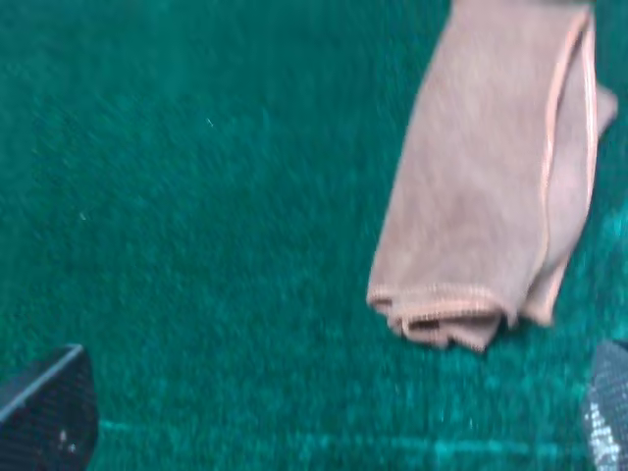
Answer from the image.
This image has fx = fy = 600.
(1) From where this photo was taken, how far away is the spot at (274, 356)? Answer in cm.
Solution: 31.0
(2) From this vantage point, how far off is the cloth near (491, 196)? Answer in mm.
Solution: 298
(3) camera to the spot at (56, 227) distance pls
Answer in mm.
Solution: 319
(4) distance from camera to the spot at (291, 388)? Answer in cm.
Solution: 30.8
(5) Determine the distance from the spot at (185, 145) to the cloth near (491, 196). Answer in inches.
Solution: 6.4
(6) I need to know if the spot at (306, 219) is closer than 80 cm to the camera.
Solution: Yes.
